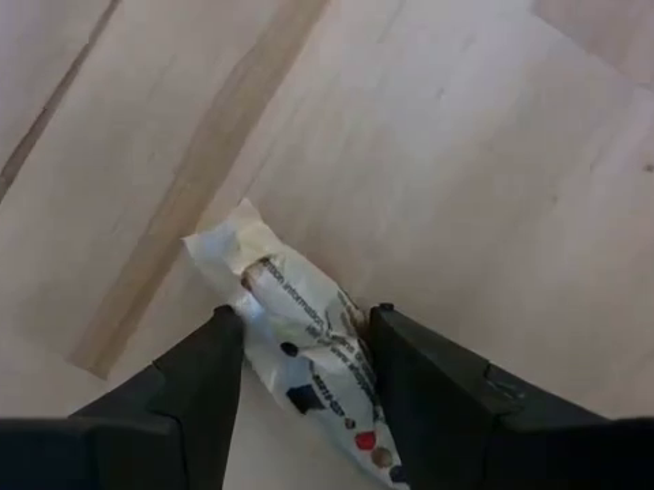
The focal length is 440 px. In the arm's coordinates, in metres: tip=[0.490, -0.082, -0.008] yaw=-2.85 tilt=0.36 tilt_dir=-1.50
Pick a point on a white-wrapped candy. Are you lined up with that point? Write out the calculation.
White-wrapped candy: pixel (296, 334)
Going straight down, the gripper lands at: (307, 326)
Offset right in the picture ≈ -0.005 m
Offset up in the picture ≈ 0.000 m
Picture right, in the arm's axes = (cos(yaw), sin(yaw)) = (cos(-2.85), sin(-2.85)) = (-0.958, -0.287)
Picture up, in the arm's axes = (-sin(yaw), cos(yaw)) = (0.287, -0.958)
Move = offset right × picture right + offset up × picture up = -0.005 × (-0.958, -0.287) + 0.000 × (0.287, -0.958) = (0.005, 0.001) m
Target = tip + move = (0.490, -0.082) + (0.005, 0.001) = (0.495, -0.081) m
Distance to move = √(0.005² + 0.001²) = 0.005 m
Lined up (within 0.02 m)? 0.005 < 0.02, so yes
